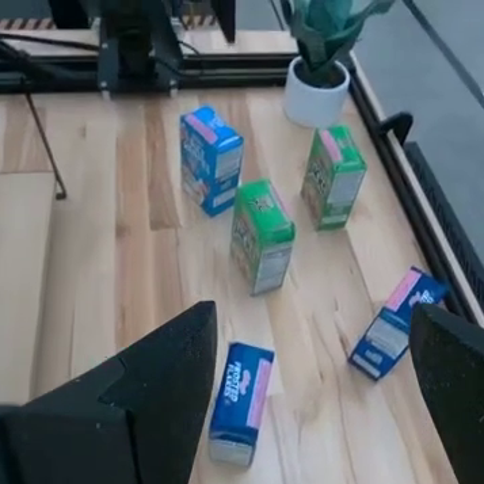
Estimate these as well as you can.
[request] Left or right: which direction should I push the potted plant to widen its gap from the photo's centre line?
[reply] right
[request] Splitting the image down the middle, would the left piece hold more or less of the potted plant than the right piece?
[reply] less
